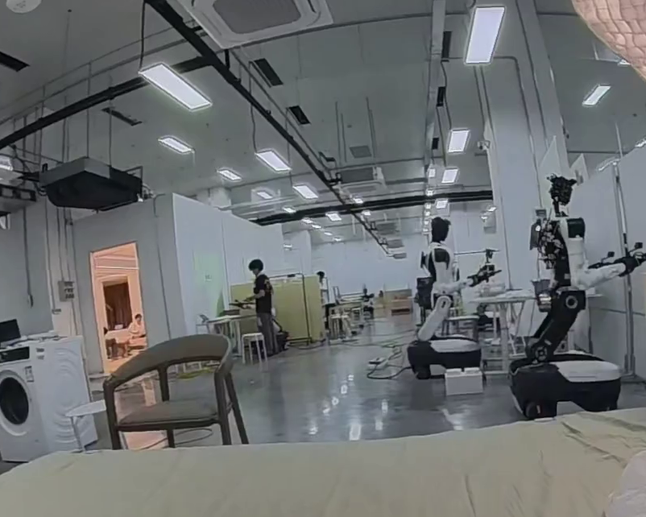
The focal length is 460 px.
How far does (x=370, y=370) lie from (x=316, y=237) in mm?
3663

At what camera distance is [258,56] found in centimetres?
750.3

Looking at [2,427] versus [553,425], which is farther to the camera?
[2,427]

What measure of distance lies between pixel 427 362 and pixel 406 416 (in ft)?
3.918

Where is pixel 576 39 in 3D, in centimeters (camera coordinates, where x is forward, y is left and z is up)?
(649.9, -403.3, 392.4)

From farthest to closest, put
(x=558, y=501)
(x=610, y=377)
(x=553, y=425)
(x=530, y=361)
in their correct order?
(x=530, y=361) > (x=610, y=377) > (x=553, y=425) > (x=558, y=501)

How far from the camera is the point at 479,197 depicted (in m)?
8.024

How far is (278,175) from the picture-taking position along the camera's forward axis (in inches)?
341.70

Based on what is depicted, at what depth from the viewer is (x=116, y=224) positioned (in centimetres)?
802.3

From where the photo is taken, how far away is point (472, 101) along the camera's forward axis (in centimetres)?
728.7

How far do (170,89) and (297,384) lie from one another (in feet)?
11.876

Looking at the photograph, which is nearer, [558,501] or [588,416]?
[558,501]

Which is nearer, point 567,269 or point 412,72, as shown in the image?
point 567,269

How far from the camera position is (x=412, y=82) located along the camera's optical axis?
8184 mm

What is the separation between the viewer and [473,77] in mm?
7109

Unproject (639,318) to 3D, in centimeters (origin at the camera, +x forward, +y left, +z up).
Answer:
(293.8, -240.2, -33.1)

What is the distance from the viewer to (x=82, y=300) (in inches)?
314.87

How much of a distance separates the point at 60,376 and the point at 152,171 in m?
6.708

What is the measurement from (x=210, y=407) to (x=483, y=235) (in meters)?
7.022

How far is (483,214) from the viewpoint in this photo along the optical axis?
8063 millimetres

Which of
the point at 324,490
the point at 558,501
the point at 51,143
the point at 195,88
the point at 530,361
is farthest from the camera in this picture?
the point at 51,143

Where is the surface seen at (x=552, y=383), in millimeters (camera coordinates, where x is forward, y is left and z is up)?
(2405, -1364, -688)

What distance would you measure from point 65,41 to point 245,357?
583.5 cm
